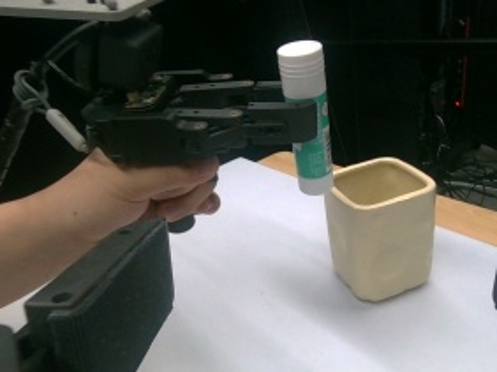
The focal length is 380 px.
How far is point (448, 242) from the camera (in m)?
0.42
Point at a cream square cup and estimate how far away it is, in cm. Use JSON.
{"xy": [363, 240], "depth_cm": 31.6}
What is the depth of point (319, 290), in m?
0.39
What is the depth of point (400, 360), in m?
0.30
